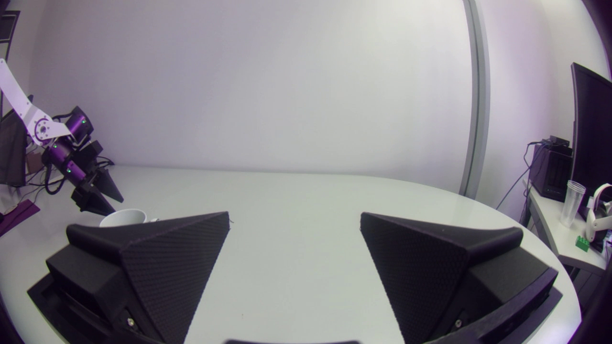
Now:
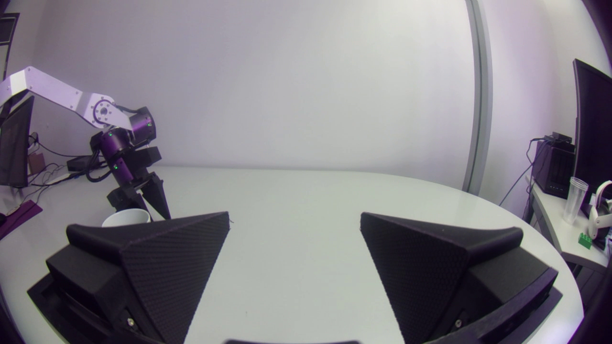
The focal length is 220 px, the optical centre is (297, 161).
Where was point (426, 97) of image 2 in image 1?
[424, 101]
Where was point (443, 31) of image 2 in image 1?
[441, 35]
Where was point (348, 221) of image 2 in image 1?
[346, 223]
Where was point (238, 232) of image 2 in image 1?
[238, 232]
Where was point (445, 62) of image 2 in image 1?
[443, 66]
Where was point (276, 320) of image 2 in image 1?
[272, 323]
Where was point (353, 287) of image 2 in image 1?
[349, 290]
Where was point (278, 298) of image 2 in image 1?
[274, 301]
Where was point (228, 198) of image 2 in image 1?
[227, 200]
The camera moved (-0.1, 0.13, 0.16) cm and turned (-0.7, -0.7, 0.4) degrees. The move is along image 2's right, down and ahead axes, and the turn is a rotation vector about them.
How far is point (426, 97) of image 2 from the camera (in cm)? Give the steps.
Match in image 1: (424, 101)
Lens distortion: too large to triangulate
Depth ≈ 70.3 cm
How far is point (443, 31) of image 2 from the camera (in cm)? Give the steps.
Match in image 1: (441, 35)
Lens distortion: too large to triangulate
Depth ≈ 61.8 cm
